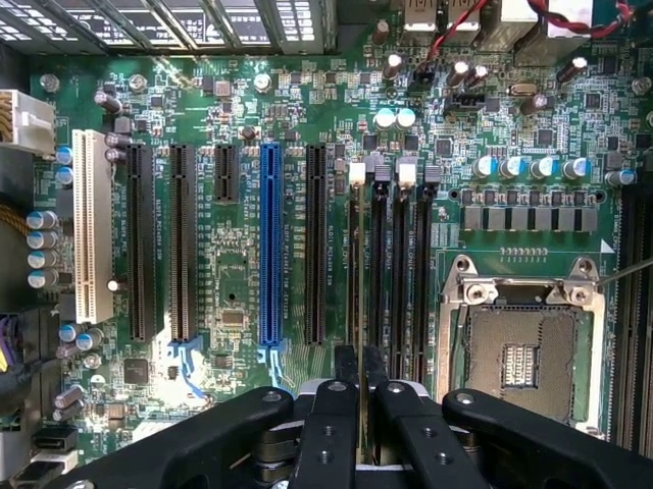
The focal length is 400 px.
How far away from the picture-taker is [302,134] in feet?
0.61

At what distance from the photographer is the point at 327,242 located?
189 mm

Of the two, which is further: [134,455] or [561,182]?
[561,182]

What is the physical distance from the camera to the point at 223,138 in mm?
189

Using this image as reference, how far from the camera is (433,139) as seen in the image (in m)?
0.18

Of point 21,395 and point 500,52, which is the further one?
point 500,52

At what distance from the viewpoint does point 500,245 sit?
187 mm

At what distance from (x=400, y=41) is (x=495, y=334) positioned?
14.2cm

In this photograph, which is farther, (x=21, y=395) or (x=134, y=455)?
(x=21, y=395)

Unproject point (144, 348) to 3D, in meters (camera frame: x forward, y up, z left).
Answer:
(0.195, -0.049, 0.089)

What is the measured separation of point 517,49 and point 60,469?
0.29 meters

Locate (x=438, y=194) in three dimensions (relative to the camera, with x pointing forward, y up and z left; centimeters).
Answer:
(18.7, 2.6, -5.2)

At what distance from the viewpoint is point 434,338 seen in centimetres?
18.9

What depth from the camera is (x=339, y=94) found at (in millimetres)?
186

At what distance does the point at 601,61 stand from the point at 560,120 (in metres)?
0.03

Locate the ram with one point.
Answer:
[362, 423]

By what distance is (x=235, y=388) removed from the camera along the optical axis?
0.641 ft

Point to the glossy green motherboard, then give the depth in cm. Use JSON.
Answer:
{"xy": [236, 274], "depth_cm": 19.2}

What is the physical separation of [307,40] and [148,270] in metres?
0.13
